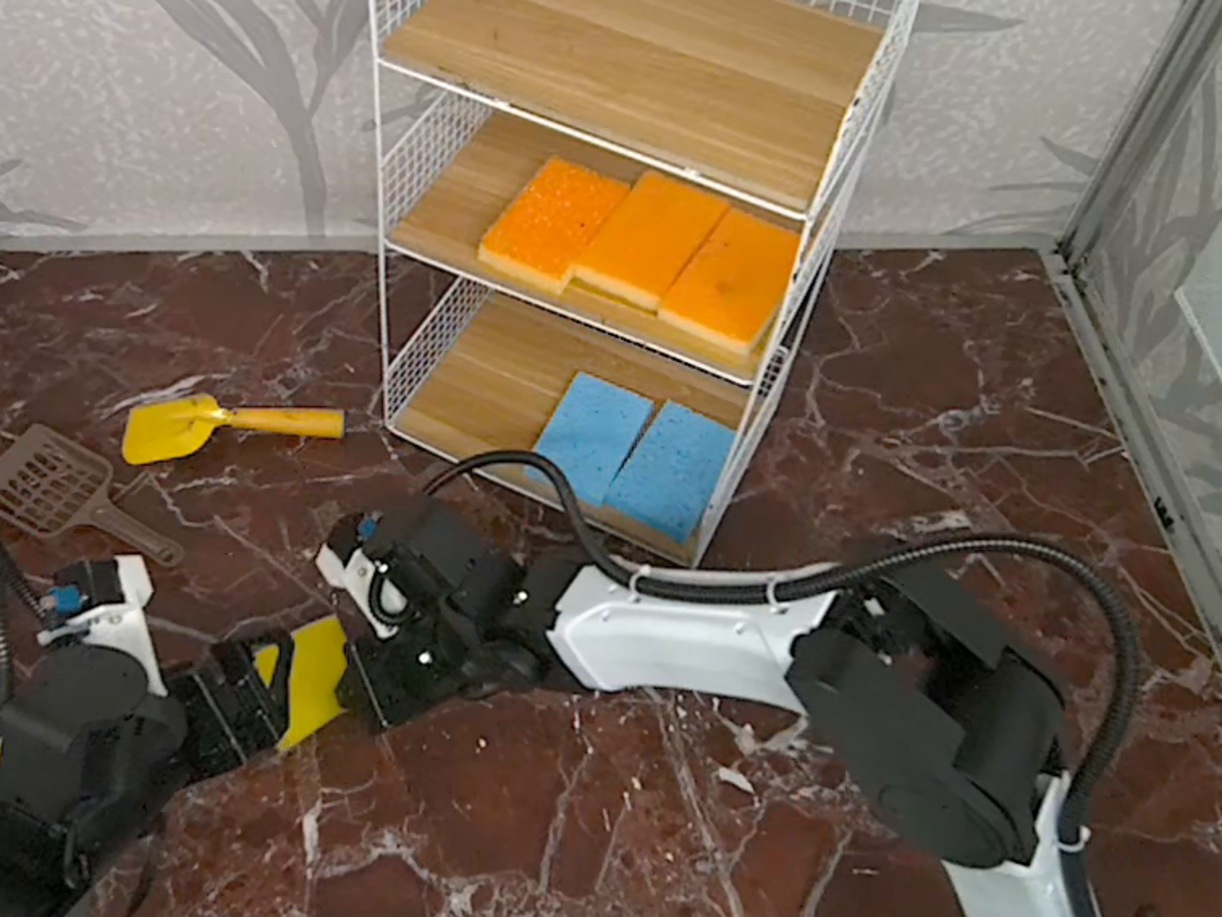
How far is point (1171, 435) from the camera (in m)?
1.141
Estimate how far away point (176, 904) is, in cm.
83.1
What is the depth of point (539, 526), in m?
1.026
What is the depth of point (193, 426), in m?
1.063
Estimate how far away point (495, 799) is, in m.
0.879
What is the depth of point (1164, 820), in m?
0.871
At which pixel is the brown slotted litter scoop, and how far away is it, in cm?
(44, 479), 105.4 cm
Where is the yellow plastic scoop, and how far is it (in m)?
(168, 426), 1.077 m
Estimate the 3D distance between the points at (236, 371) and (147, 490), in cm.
14.9
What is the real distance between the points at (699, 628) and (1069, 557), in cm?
17.4
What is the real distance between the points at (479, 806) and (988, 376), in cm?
63.8
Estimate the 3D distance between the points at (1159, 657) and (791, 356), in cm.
37.3
